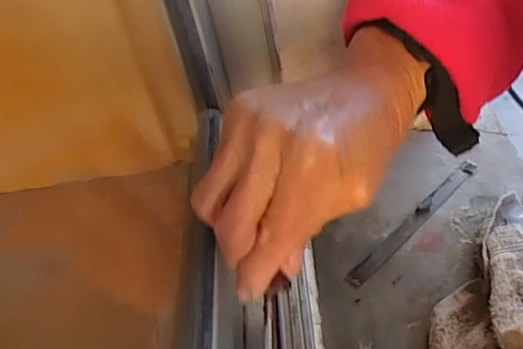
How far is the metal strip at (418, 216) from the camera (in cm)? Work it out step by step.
Edge pixels: (350, 285), (473, 163)
Real span: about 13.4 cm
Apparent span = sqrt((473 - 350)^2 + (285 - 163)^2) = 173 px
Focal length: about 520 px
Distance from the camera = focal length * real span / apparent span = 520 * 13.4 / 173 = 40.3 cm
